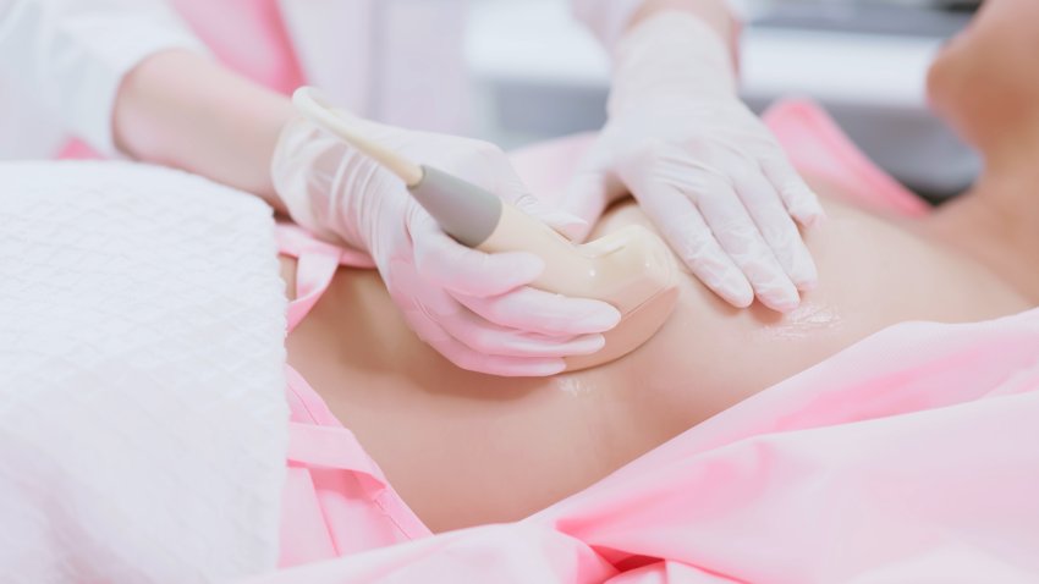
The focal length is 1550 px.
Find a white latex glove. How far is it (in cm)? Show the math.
Position in the image: (435, 262)
Edge pixels: (284, 130), (592, 352)
Size in the image = sqrt((592 - 284)^2 + (352 - 130)^2) = 380 px
Actual size: about 16.5 cm
Depth = focal length * actual size / size in the image = 1550 * 16.5 / 380 = 67.3 cm
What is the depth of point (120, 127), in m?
0.89
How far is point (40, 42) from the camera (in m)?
0.90
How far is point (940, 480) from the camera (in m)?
0.61
